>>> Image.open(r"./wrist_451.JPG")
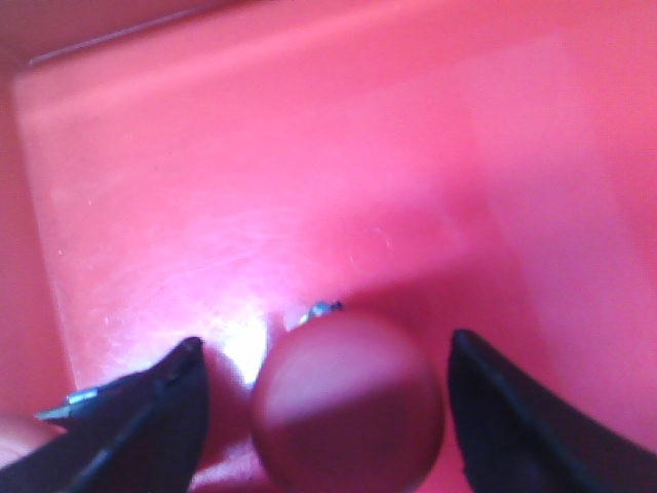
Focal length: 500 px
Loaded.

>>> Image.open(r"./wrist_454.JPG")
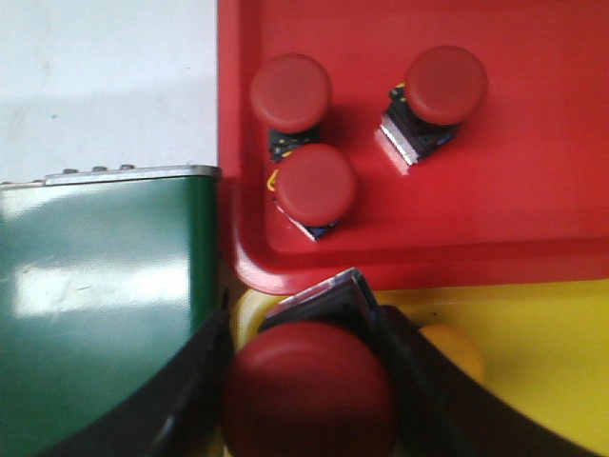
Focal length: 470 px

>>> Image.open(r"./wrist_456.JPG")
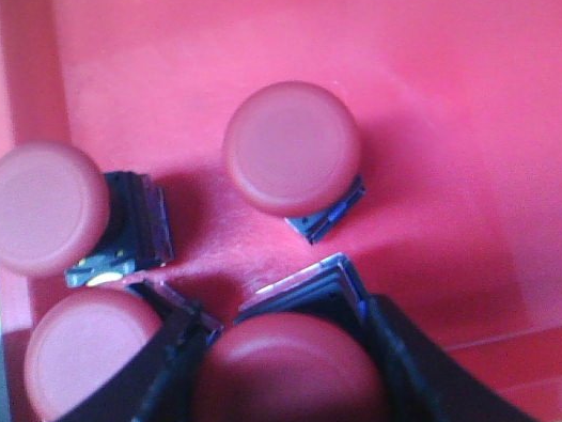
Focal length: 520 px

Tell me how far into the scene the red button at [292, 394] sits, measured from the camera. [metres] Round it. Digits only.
0.09

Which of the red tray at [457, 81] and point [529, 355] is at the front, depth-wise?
point [529, 355]

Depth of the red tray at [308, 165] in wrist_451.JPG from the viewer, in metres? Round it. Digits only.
0.18

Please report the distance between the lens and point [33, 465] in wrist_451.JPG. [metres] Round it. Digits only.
0.07

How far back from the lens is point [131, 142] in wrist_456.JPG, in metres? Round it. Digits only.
0.22

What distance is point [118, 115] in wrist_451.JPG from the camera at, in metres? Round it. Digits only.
0.19

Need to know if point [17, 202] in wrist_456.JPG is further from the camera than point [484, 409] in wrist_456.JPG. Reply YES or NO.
YES

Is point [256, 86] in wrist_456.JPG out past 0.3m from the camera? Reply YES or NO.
NO

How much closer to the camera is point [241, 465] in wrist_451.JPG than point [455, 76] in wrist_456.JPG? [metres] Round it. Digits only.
0.05

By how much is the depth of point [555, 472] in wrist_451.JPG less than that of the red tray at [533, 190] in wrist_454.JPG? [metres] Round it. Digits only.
0.22

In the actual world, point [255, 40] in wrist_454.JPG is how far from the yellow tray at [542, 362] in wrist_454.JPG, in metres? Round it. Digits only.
0.26

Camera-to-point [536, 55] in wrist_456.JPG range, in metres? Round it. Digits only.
0.21

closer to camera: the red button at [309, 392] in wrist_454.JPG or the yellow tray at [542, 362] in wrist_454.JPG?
red button

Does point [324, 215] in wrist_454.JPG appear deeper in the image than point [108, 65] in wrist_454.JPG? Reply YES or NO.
NO

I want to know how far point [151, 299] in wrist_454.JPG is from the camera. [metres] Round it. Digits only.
0.22

